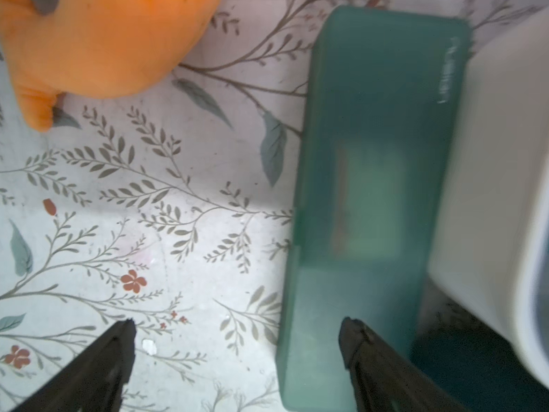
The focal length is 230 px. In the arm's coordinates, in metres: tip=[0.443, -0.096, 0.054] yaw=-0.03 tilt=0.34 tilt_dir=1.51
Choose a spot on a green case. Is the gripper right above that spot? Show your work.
Green case: at (390, 60)
Going straight down, the gripper lands at: (244, 277)
Gap right in the image ≈ 0.070 m
Gap up in the image ≈ 0.108 m
Image right, in the arm's axes = (cos(yaw), sin(yaw)) = (cos(-0.03), sin(-0.03)) = (1.000, -0.030)
Image up, in the arm's axes = (-sin(yaw), cos(yaw)) = (0.030, 1.000)
Move = gap right × image right + gap up × image up = 0.070 × (1.000, -0.030) + 0.108 × (0.030, 1.000) = (0.073, 0.106) m
New position = tip + move = (0.443, -0.096) + (0.073, 0.106) = (0.516, 0.010) m
Distance to move = √(0.073² + 0.106²) = 0.129 m
Lined up (within 0.02 m)? 0.129 ≥ 0.02, so no
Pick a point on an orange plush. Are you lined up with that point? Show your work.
Orange plush: at (101, 48)
Going straight down, the gripper lands at: (244, 277)
Gap right in the image ≈ -0.056 m
Gap up in the image ≈ 0.107 m
Image right, in the arm's axes = (cos(yaw), sin(yaw)) = (cos(-0.03), sin(-0.03)) = (1.000, -0.030)
Image up, in the arm's axes = (-sin(yaw), cos(yaw)) = (0.030, 1.000)
Move = gap right × image right + gap up × image up = -0.056 × (1.000, -0.030) + 0.107 × (0.030, 1.000) = (-0.053, 0.109) m
New position = tip + move = (0.443, -0.096) + (-0.053, 0.109) = (0.390, 0.013) m
Distance to move = √((-0.053)² + 0.109²) = 0.121 m
Lined up (within 0.02 m)? 0.121 ≥ 0.02, so no
